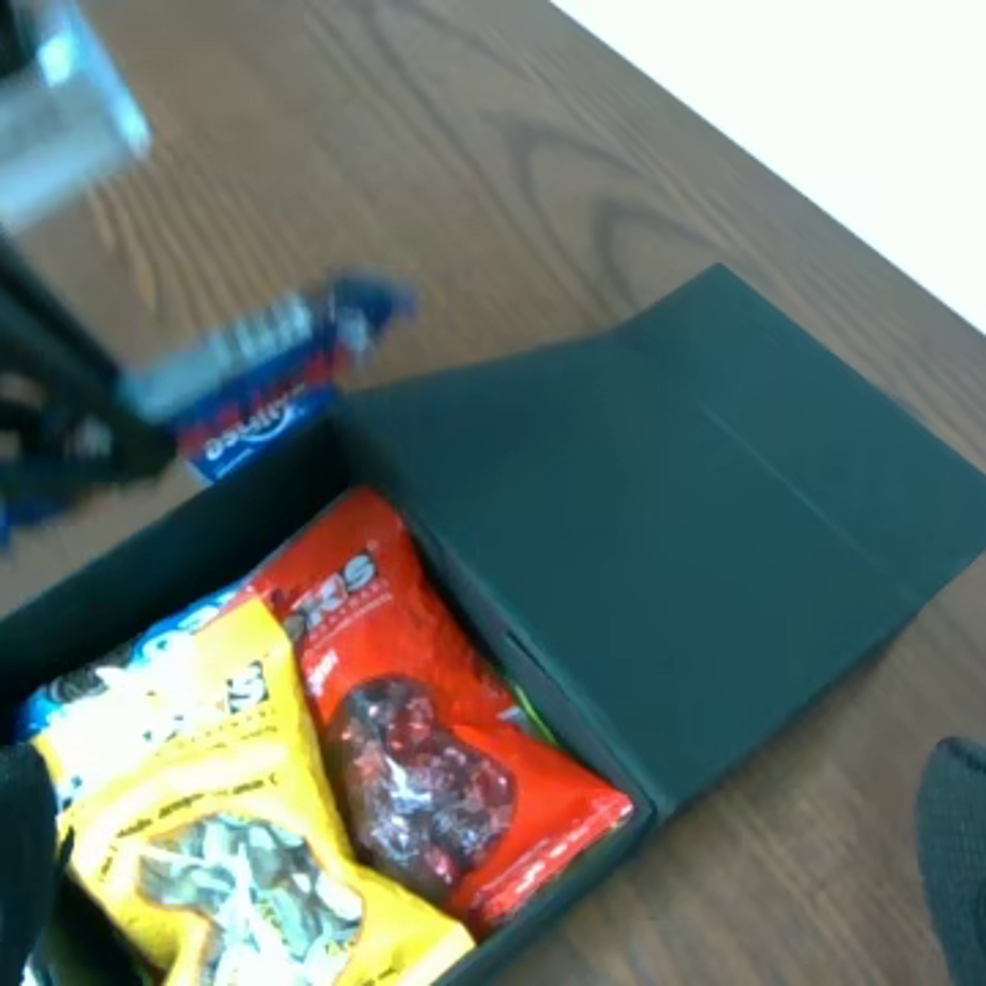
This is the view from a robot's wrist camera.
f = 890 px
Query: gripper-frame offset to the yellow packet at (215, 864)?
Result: Left 3.4 inches / down 6.5 inches / forward 5.6 inches
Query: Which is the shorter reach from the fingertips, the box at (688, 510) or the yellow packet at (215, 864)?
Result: The yellow packet
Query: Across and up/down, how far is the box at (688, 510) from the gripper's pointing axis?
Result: Right 3.7 inches / down 3.9 inches
